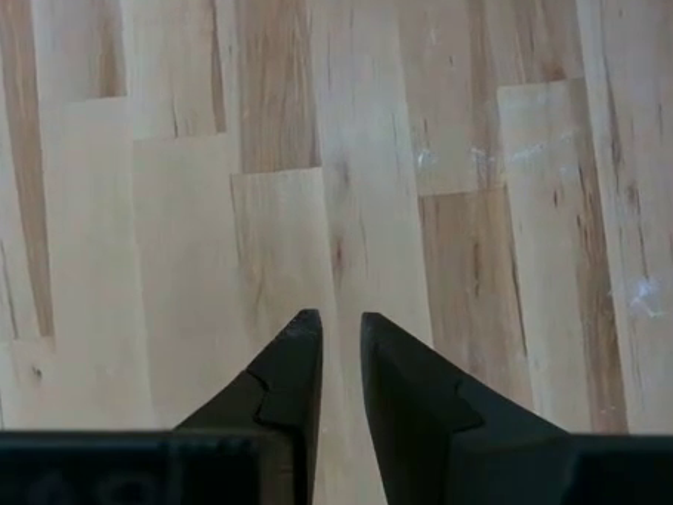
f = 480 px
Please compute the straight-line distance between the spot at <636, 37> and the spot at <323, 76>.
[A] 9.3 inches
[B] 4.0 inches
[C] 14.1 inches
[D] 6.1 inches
[D] 6.1 inches
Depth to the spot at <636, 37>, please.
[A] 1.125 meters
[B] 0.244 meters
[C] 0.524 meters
[B] 0.244 meters
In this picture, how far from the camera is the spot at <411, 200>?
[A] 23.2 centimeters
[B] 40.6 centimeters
[A] 23.2 centimeters
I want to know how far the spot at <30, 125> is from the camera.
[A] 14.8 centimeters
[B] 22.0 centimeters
[B] 22.0 centimeters
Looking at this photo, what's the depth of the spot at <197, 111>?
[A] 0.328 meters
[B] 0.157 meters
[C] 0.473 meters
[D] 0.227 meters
[D] 0.227 meters
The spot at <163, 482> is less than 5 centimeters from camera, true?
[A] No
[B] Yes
[B] Yes
